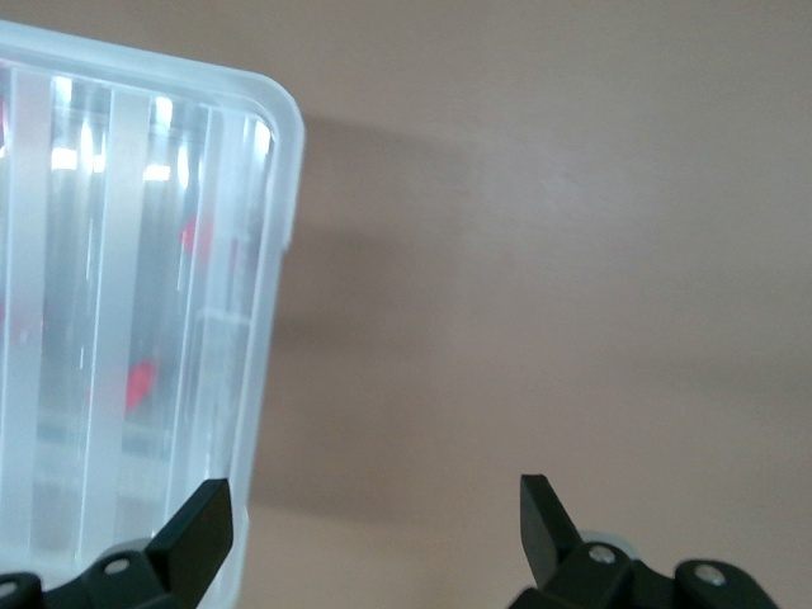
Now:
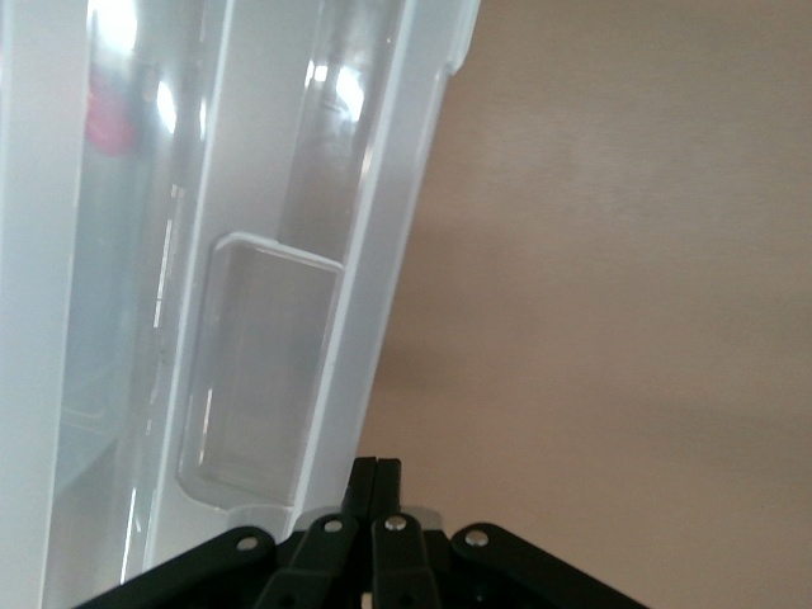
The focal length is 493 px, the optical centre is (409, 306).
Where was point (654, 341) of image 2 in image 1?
[574, 360]
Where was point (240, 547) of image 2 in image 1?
on the gripper
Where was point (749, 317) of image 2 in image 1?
[626, 342]
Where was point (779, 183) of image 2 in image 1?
[633, 266]
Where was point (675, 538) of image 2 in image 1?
[599, 478]
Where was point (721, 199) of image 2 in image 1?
[603, 277]
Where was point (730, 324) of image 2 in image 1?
[616, 346]
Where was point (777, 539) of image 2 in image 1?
[656, 471]
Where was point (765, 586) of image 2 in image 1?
[653, 500]
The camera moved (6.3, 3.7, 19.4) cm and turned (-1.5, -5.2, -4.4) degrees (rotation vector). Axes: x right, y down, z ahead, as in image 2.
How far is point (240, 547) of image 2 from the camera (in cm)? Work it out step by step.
In image 1: it moves with the camera, so can't triangulate
Estimated depth: about 10.7 cm
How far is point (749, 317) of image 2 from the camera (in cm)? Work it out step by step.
In image 1: (626, 342)
Lens distortion: small
Corrected for the turn = (626, 342) rotated by (1.5, 5.2, 4.4) degrees = (678, 349)
Shift in x = 678 - 749 = -71 px
Pixels from centre = 678 - 409 = 269 px
Depth = (focal length * move right - pixels from centre * move ahead) / shift = (493 * 6.3 - 269 * 19.4) / (-71) = (3105.9 - 5218.6) / (-71) = -2112.7 / (-71) = 29.8 cm
